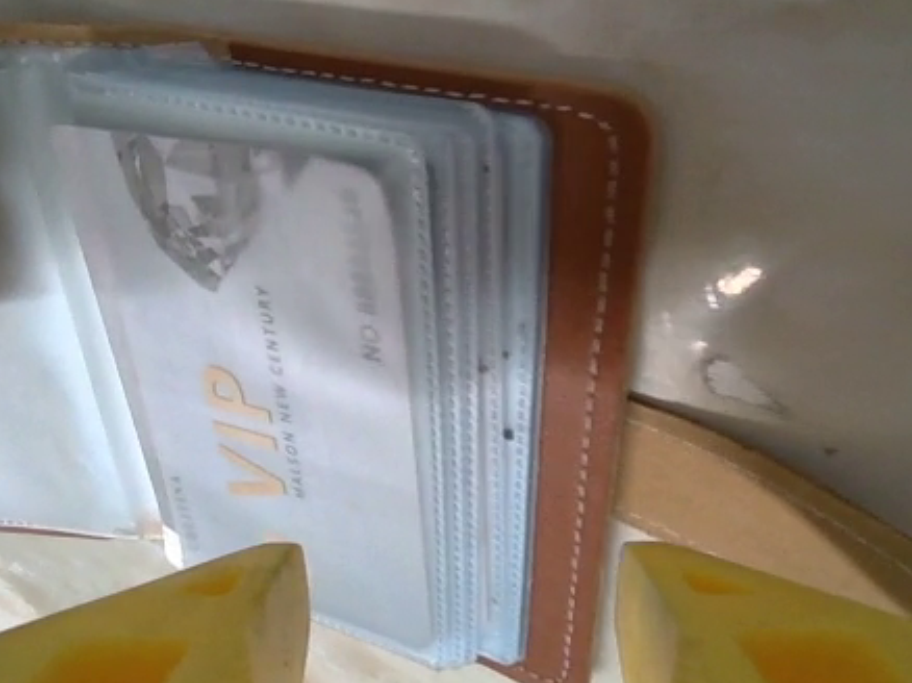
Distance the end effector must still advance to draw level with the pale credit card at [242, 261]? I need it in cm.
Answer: ~3.1 cm
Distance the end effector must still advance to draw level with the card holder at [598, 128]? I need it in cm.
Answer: ~2.1 cm
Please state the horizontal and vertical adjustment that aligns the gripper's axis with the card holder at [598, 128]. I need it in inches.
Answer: right: 0.6 in / up: 1.8 in
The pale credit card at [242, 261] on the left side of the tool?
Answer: yes
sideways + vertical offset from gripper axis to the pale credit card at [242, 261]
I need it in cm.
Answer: left: 2.9 cm / up: 2.6 cm
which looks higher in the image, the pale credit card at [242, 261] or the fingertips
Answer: the pale credit card at [242, 261]
